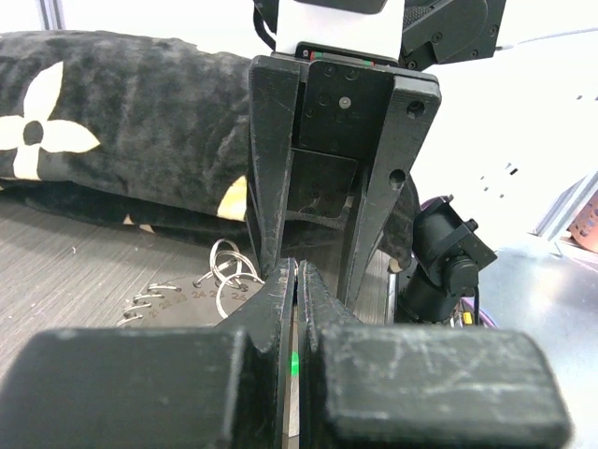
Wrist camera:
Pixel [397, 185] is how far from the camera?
approx. 0.176 m

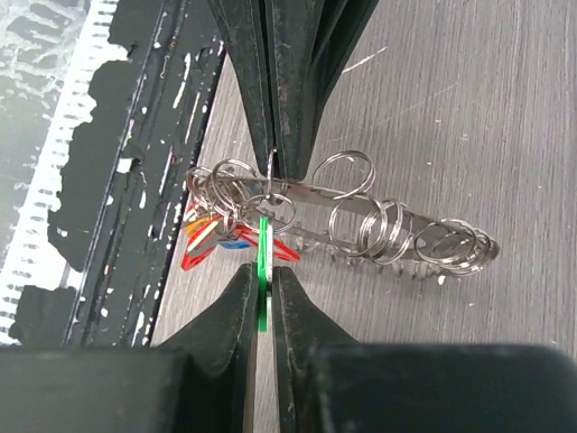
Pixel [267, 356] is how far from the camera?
approx. 0.304 m

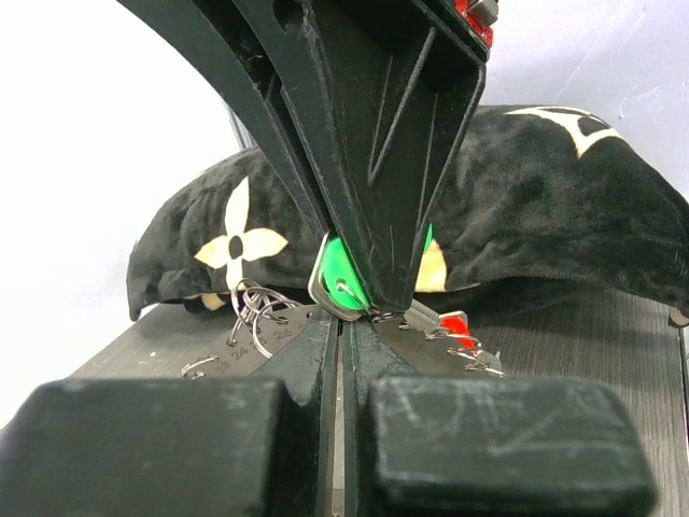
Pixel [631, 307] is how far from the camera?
approx. 0.444 m

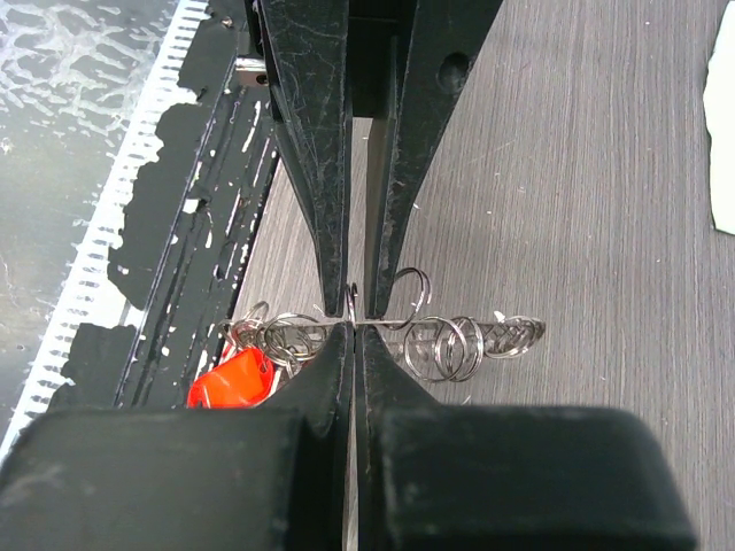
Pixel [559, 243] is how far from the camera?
approx. 0.343 m

